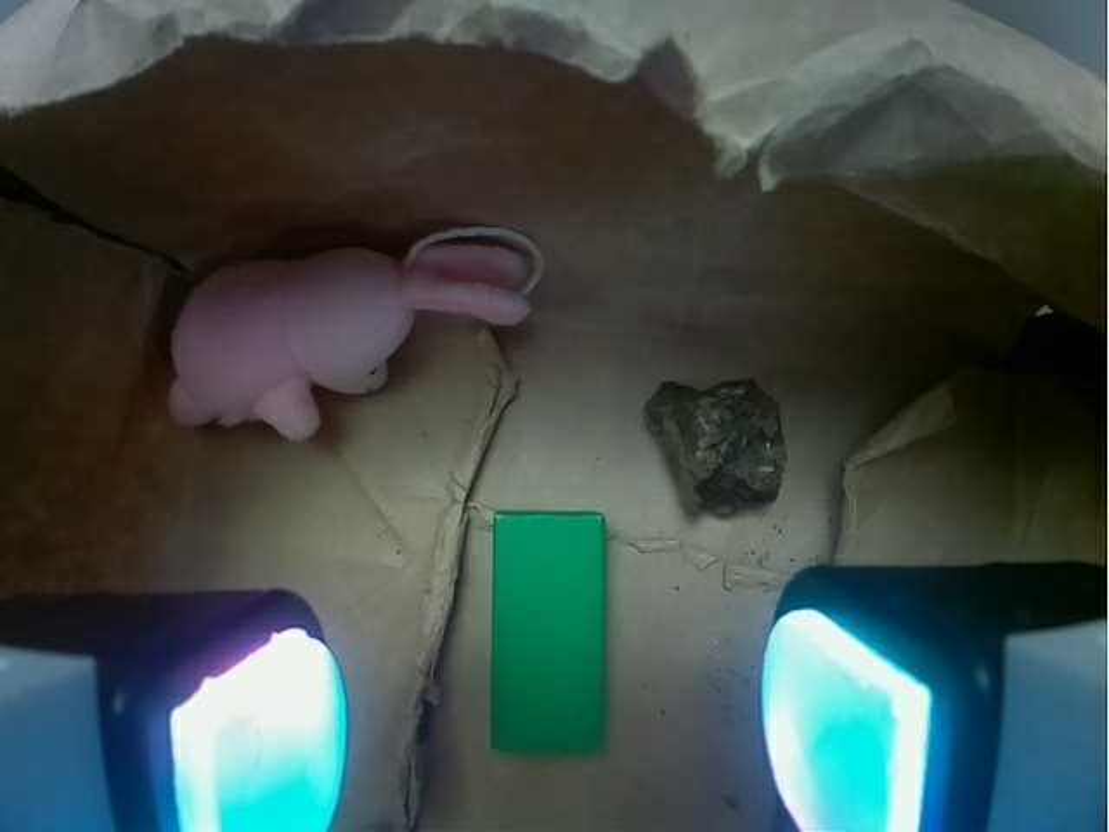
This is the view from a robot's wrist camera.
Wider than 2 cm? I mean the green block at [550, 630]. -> Yes.
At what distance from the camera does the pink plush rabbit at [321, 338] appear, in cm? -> Approx. 14.3 cm.
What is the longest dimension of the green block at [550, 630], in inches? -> Approx. 2.6 in.
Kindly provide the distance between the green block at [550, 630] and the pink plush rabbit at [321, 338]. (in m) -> Approx. 0.098 m.
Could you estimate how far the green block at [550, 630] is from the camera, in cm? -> Approx. 15.6 cm.
